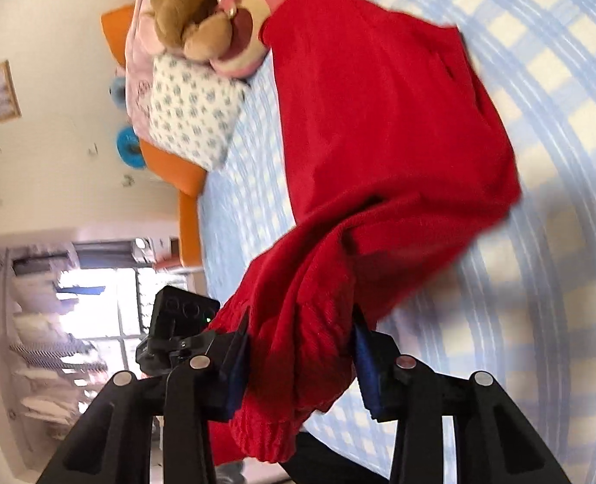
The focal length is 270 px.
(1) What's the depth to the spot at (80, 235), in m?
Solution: The camera is 1.42 metres from the spot at (80, 235).
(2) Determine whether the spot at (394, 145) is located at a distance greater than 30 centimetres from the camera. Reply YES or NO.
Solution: NO
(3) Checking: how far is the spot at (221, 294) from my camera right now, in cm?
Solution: It's 110 centimetres away.
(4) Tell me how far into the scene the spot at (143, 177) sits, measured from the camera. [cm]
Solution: It's about 159 centimetres away.
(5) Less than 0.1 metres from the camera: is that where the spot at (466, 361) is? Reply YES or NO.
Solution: NO
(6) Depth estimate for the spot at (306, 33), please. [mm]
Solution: It's about 318 millimetres away.
